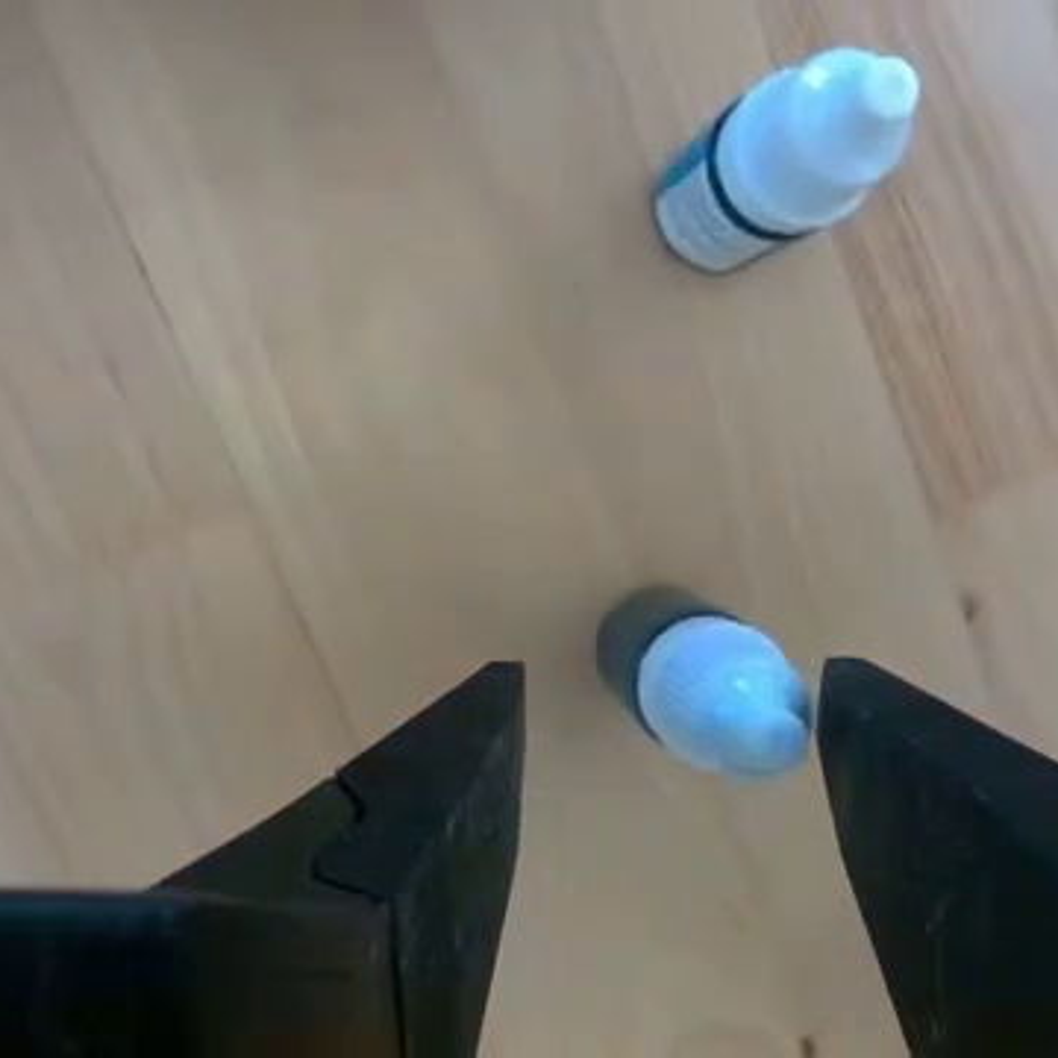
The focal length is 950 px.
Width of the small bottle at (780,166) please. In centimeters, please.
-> 1.9 centimeters
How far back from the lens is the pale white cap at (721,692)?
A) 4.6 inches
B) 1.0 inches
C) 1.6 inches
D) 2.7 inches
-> A
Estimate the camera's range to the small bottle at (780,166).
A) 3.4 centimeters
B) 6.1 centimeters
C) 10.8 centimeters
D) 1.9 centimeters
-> C
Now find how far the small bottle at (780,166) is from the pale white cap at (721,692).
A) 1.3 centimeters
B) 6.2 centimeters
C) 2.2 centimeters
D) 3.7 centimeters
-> B
